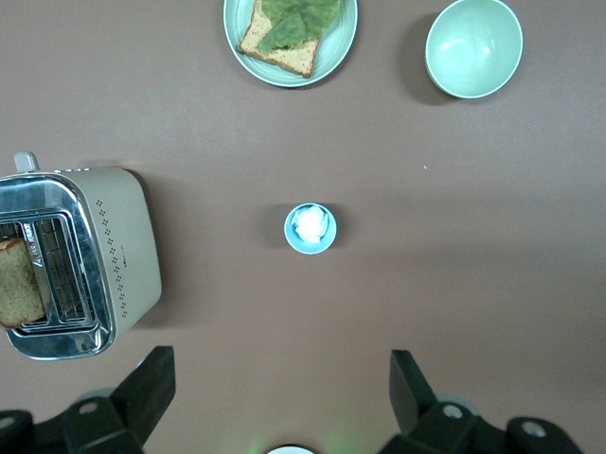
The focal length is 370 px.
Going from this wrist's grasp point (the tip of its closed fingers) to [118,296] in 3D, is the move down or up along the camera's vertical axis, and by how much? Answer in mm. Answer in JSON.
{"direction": "down", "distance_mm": 27}

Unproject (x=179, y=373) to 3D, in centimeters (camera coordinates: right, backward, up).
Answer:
(-23.8, -68.8, -26.8)

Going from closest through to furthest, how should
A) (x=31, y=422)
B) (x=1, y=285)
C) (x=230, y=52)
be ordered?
(x=31, y=422), (x=1, y=285), (x=230, y=52)

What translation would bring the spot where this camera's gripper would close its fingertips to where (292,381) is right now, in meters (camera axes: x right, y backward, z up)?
(-0.016, -0.520, -0.220)

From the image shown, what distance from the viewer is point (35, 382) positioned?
70.0 cm

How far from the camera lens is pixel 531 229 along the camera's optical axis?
0.614 m

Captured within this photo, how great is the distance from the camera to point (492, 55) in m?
0.544

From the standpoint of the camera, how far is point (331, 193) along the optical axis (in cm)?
61.2

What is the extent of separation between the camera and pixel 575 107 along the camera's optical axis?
57.2 centimetres

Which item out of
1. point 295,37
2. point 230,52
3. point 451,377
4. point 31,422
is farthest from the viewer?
point 451,377

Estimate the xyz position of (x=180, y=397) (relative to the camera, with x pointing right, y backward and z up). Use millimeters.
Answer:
(-241, -699, -320)

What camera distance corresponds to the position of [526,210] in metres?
0.608

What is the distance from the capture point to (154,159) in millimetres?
607

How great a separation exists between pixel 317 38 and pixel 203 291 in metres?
0.457

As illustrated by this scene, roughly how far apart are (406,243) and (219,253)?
1.059 ft

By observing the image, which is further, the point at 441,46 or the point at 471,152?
the point at 471,152

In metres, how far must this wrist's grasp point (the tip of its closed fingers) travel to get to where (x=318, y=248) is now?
0.398

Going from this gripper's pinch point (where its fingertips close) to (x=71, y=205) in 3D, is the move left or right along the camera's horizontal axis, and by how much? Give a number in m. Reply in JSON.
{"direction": "left", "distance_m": 0.278}

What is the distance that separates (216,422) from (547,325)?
64.1 cm

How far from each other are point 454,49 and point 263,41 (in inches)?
11.29

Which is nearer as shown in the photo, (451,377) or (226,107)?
(226,107)

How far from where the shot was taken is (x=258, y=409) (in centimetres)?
69.9

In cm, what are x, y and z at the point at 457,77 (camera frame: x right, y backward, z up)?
(23.3, -55.8, 23.6)

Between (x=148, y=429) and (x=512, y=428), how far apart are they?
0.117 m

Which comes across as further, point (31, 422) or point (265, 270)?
point (265, 270)

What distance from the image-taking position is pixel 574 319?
2.113 feet

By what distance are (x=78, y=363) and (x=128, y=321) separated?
27.1 centimetres
